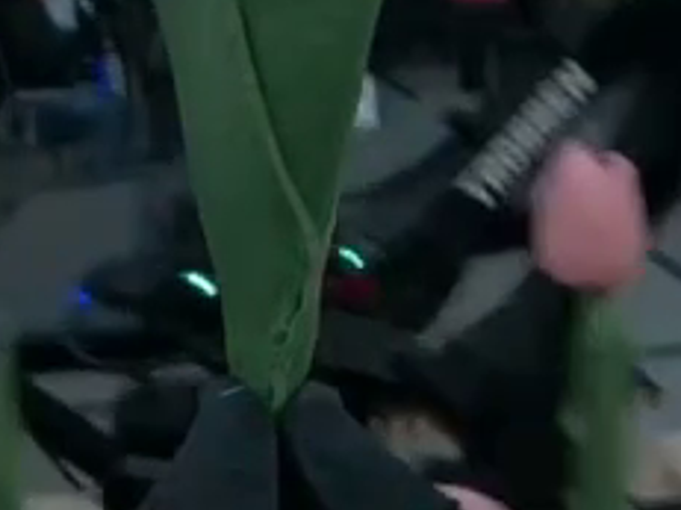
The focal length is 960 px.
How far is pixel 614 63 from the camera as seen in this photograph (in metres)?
0.543

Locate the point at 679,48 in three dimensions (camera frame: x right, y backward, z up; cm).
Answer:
(17.6, -54.2, 11.0)

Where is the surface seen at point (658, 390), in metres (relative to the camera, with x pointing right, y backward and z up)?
(0.829, -2.712, -0.363)

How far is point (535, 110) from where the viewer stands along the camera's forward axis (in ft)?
1.764

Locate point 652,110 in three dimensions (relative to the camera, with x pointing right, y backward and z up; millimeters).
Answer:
(161, -538, 76)

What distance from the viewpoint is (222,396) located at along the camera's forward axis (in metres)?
0.100

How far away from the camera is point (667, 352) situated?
2.920 meters

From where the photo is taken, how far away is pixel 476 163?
53.3cm

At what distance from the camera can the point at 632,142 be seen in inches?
20.99

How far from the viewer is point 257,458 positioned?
0.273ft

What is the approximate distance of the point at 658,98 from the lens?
0.539m

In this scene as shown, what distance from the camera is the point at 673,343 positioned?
9.784 ft
